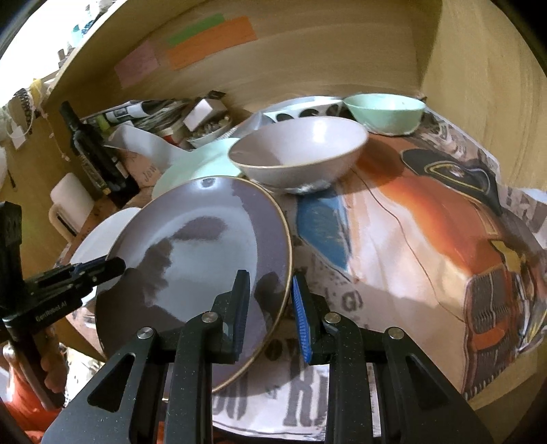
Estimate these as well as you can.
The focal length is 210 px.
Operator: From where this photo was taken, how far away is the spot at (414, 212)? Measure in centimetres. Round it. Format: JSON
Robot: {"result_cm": 15}
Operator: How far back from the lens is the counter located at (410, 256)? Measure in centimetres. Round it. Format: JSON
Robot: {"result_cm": 13}
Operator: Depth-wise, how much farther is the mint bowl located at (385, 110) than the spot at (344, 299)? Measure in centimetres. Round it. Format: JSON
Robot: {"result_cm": 10}
